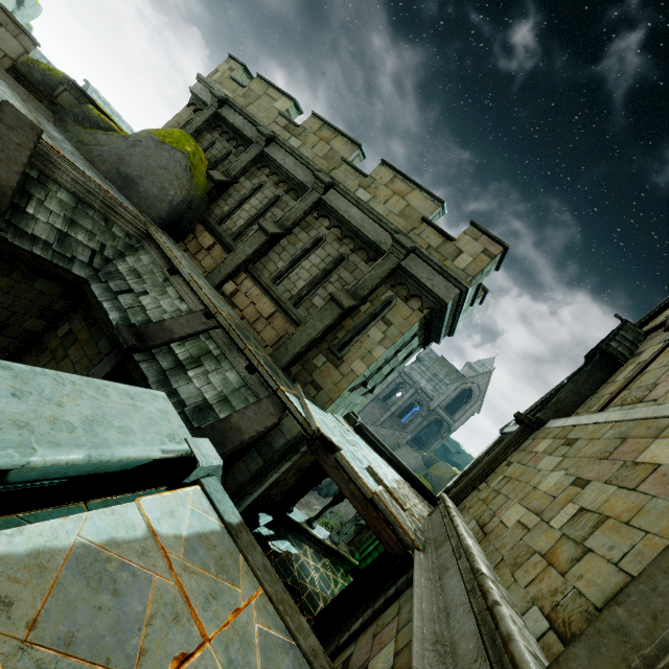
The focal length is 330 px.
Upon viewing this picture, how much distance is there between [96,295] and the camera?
782cm

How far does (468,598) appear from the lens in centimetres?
348

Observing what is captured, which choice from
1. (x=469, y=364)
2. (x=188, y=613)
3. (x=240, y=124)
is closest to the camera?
(x=188, y=613)

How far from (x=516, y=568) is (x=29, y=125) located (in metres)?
11.2

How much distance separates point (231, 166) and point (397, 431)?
40.1 meters

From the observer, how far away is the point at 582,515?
155 inches

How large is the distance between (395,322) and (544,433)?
446 centimetres

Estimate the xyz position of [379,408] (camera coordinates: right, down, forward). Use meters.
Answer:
(6.65, 10.78, 48.94)

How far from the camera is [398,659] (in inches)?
135

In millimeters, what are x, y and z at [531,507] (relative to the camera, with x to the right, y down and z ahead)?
(3076, 2701, 5223)

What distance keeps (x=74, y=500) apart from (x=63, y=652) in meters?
1.64

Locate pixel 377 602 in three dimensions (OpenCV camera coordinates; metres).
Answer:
(0.67, 4.15, 5.18)

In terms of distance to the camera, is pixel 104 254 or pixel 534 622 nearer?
pixel 534 622

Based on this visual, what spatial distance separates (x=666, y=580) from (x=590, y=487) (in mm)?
2745

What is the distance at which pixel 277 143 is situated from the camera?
38.2 ft

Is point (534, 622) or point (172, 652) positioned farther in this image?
point (534, 622)

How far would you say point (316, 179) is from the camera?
10.5m

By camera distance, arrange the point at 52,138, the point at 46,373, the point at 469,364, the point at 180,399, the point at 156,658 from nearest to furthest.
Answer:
the point at 156,658 → the point at 46,373 → the point at 180,399 → the point at 52,138 → the point at 469,364

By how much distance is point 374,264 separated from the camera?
9.41 m

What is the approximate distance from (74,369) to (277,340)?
4910 mm

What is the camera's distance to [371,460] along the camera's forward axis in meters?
9.09

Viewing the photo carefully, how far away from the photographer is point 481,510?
22.9 feet

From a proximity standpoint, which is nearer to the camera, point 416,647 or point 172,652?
point 172,652
